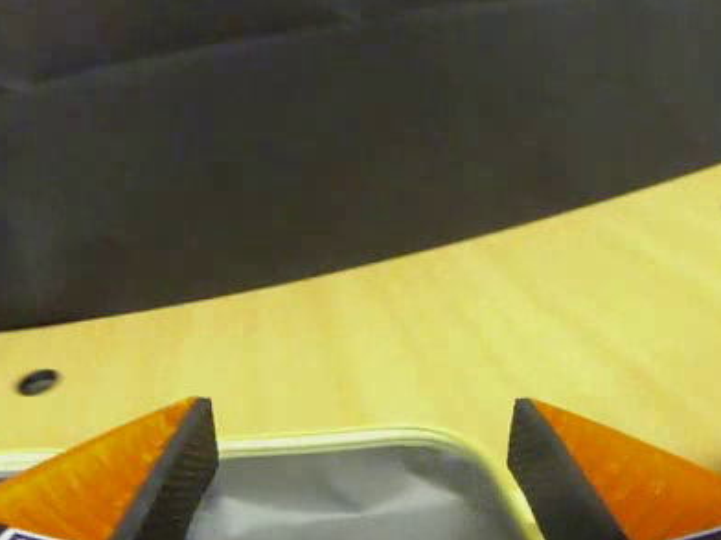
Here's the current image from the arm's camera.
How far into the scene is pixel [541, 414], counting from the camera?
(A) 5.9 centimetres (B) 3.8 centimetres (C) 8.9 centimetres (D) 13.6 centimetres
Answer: D
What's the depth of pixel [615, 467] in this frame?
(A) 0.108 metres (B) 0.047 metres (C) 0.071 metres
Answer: A
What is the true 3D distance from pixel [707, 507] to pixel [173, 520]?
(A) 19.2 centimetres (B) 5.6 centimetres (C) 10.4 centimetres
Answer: C
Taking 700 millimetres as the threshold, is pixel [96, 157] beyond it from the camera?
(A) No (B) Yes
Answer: A
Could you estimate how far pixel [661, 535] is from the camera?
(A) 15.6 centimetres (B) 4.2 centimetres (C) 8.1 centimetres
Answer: C
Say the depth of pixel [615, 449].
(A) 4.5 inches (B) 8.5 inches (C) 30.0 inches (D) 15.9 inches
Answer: A
